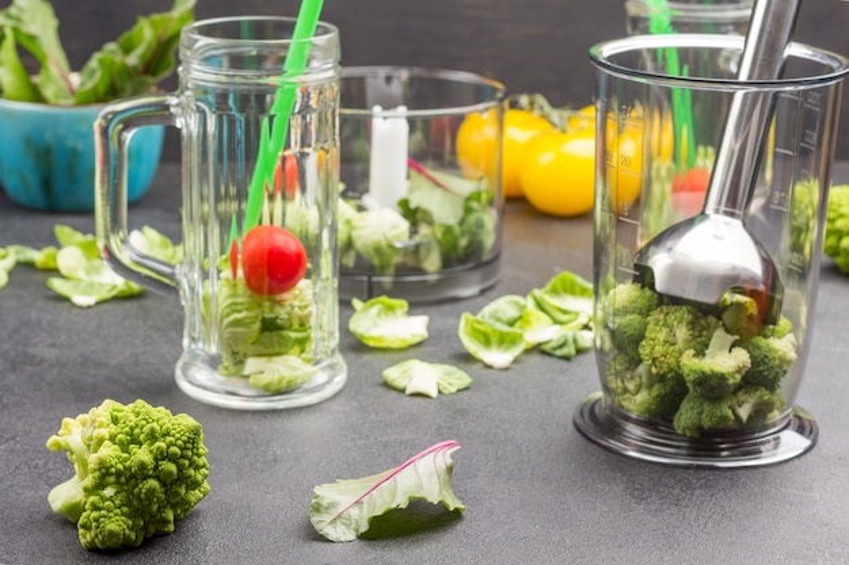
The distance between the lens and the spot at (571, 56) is 134.9 cm.
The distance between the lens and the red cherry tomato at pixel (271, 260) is 85.8 cm.
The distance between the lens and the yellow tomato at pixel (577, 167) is 114.1 cm.
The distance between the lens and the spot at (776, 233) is 82.3 cm.
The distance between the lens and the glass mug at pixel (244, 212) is 86.6 cm.
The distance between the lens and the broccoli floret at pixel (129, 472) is 74.3 cm.
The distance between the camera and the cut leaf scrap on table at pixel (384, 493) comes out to 77.5 cm.
